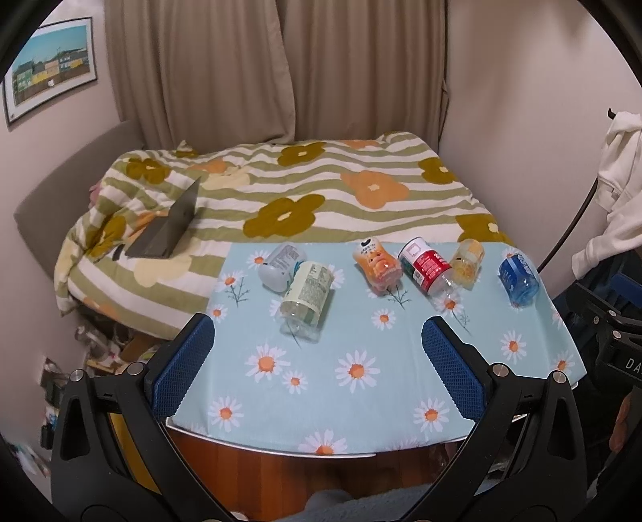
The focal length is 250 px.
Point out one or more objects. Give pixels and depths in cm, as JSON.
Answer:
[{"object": "daisy tablecloth", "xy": [361, 381], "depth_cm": 31.0}, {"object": "striped flower quilt", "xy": [321, 192], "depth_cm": 93.2}, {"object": "open laptop", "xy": [168, 229], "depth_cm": 69.6}]

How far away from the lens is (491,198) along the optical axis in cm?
96.7

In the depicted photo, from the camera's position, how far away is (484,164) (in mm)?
994

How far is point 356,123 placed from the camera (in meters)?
1.462

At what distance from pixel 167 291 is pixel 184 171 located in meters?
0.696

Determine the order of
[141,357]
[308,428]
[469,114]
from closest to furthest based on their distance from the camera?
[308,428], [141,357], [469,114]

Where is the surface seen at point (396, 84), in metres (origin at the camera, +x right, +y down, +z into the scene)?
(0.505, -1.049, 1.300)

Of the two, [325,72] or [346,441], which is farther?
[325,72]

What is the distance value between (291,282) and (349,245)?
7.04 inches

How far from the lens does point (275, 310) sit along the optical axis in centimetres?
40.2

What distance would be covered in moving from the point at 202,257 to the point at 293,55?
1202mm

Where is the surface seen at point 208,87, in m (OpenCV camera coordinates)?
(-0.697, -0.995, 1.206)

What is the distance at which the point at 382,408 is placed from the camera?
27.5cm

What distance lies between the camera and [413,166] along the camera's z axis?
44.85 inches

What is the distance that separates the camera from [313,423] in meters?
0.266

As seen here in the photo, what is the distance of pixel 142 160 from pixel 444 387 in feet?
4.923

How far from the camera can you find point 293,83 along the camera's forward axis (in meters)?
1.224

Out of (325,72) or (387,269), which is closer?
(387,269)
